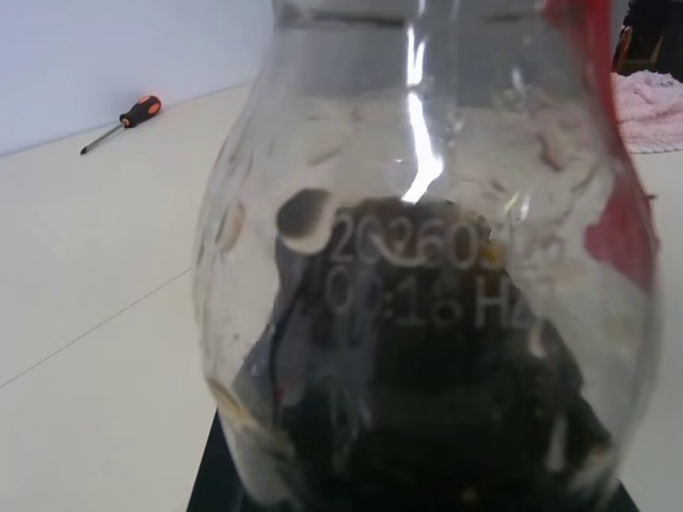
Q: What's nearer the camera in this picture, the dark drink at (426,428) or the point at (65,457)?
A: the dark drink at (426,428)
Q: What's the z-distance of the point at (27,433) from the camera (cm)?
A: 18.0 cm
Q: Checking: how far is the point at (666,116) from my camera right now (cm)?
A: 40.4 cm
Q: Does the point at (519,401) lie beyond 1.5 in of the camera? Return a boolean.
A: true
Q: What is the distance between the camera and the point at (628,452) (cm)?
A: 13.7 cm
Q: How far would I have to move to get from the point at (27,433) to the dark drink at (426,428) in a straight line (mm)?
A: 186 mm
